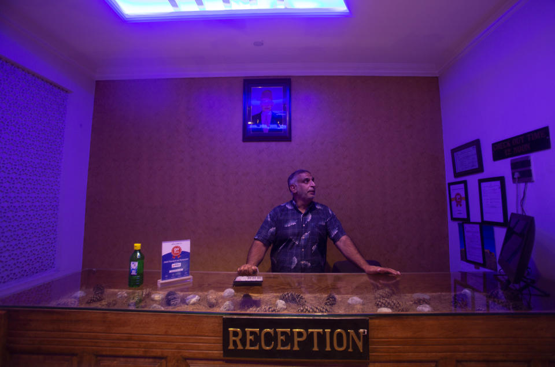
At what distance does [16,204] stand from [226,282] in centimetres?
222

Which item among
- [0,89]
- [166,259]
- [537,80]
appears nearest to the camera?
[166,259]

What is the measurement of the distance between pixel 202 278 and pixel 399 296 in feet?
3.46

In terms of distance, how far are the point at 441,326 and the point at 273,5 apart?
2.33m

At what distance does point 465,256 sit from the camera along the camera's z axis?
8.09ft

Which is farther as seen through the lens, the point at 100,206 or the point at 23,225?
the point at 100,206

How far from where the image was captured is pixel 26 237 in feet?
7.43

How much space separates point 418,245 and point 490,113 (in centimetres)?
144

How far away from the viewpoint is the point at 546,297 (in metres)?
1.13

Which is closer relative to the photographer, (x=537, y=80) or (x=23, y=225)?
(x=537, y=80)

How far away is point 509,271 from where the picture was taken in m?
1.33

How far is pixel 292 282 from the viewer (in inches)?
54.2

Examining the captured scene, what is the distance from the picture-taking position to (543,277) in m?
1.70

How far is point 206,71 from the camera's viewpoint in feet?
9.53

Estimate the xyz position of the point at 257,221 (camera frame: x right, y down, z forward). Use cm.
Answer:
(-23, 43, 279)

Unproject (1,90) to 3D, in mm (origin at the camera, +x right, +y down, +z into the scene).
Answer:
(-2347, -791, 2092)

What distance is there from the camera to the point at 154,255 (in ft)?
9.21

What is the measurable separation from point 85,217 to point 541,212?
4.26 meters

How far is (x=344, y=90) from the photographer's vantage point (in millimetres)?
2871

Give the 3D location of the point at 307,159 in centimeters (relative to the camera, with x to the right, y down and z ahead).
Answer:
(34, -27, 282)

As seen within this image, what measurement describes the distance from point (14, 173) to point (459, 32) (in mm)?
4187

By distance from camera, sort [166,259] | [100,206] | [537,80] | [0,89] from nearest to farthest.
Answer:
[166,259] < [537,80] < [0,89] < [100,206]
